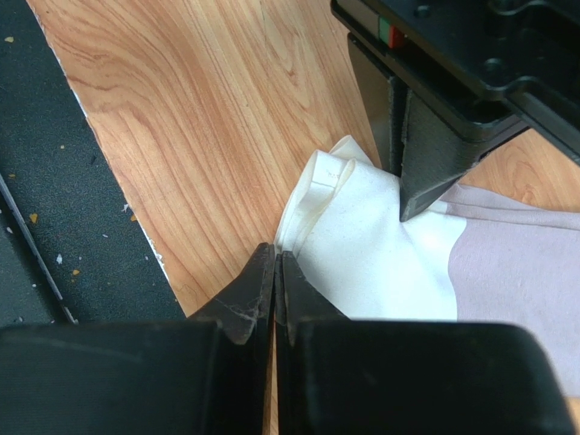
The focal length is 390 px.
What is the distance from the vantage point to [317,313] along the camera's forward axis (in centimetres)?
8.7

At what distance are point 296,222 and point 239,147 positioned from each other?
0.121 feet

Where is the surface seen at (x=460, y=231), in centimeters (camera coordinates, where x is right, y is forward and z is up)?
(7.2, 16.7, -0.6)

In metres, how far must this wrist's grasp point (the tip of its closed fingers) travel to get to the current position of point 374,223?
0.040

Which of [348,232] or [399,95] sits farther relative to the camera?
[348,232]

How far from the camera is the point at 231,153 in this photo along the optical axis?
0.152 meters

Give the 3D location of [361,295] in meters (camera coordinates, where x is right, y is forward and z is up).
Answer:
(0.027, 0.151, -0.030)

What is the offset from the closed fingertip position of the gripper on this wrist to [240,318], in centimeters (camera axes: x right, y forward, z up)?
(-0.5, -6.6, -0.5)

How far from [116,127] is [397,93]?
0.324 feet

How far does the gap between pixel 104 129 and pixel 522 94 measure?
129 mm

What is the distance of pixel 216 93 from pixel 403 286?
4.16 inches

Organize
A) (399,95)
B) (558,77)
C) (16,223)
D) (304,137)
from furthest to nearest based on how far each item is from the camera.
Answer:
1. (304,137)
2. (16,223)
3. (399,95)
4. (558,77)

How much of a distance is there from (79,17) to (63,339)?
0.147 m

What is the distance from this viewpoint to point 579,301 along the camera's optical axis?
0.614 ft

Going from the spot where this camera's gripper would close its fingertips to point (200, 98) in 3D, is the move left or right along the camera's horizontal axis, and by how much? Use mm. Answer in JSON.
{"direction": "left", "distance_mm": 29}

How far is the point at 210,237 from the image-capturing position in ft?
0.484

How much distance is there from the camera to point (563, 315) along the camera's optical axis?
18.3 centimetres

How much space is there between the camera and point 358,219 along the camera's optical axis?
150 mm

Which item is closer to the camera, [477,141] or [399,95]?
[477,141]

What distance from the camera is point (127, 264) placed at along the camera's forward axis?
15.4 centimetres

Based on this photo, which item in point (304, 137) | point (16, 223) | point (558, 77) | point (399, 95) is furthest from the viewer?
point (304, 137)

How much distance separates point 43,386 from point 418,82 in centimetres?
8.9

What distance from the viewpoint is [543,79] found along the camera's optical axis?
0.069 meters

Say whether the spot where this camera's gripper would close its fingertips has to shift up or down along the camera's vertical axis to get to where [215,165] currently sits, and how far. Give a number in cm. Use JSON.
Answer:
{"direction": "up", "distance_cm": 3.7}

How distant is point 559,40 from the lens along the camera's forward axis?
7.0 cm

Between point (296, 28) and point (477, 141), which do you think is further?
point (296, 28)

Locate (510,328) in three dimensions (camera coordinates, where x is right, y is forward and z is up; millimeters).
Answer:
(20, 36, -10)
